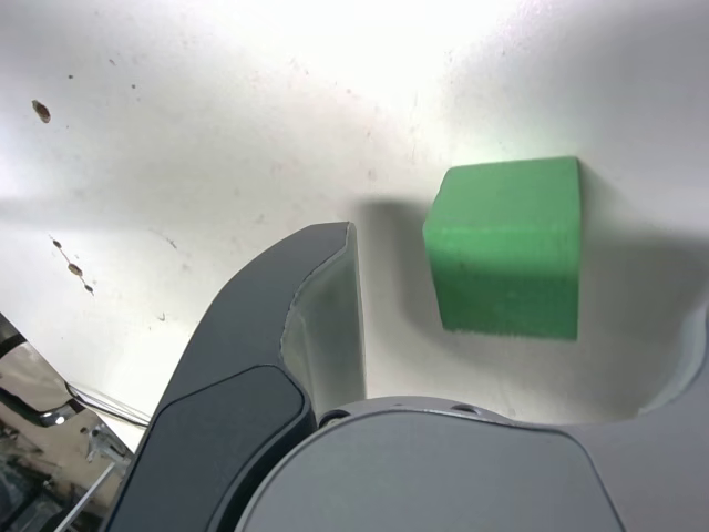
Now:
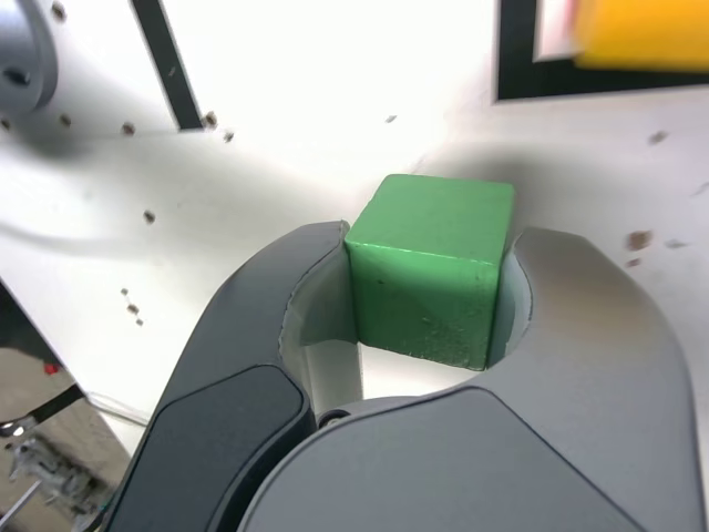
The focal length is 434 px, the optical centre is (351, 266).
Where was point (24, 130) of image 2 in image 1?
out of view
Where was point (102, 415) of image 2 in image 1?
[92, 409]
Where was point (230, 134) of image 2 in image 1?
out of view
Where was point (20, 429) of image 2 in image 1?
[61, 418]
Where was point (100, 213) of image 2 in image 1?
out of view
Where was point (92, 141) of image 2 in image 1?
out of view
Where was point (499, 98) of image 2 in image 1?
out of view
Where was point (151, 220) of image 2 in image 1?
[43, 115]
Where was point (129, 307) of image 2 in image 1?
[68, 267]
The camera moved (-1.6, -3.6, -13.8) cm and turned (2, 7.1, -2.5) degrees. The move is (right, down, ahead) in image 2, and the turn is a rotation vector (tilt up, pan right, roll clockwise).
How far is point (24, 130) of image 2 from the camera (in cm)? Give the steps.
Match in image 1: out of view, so can't triangulate
Depth ~ 30.8 cm
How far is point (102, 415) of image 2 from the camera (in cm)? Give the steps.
Match in image 1: (92, 409)
Lens distortion: small
Corrected for the turn = (92, 409) rotated by (-2, -7.1, 2.5) degrees = (2, 426)
Shift in x = 2 - 102 = -100 px
Pixels from centre = 2 - 351 = -349 px
Depth = (focal length * move right - pixels from centre * move ahead) / shift = (434 * (-1.6) - (-349) * (-13.8)) / (-100) = (-694.4 - 4816.2) / (-100) = -5510.6 / (-100) = 55.1 cm
